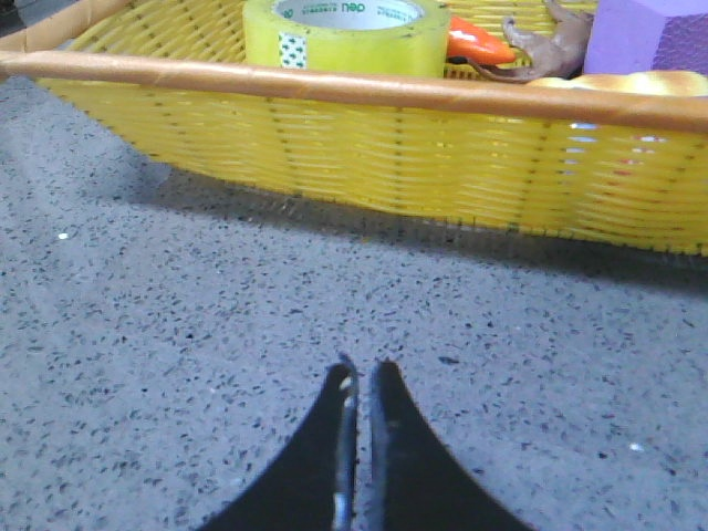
Q1. Would the purple block near (639, 35) appear on the right or left if this photo were shown unmirrored?
A) left
B) right
A1. B

Q2. As the camera sees it, on which side, left or right, is the tape free to be touched without a sideways swipe also catching the purple block near (639, 35)?
A) left
B) right
A2. A

Q3. Rotate the picture 90 degrees anticlockwise: which edge, top or bottom, is the yellow basket near (601, 166) now closer to?
A) top
B) bottom
A3. A

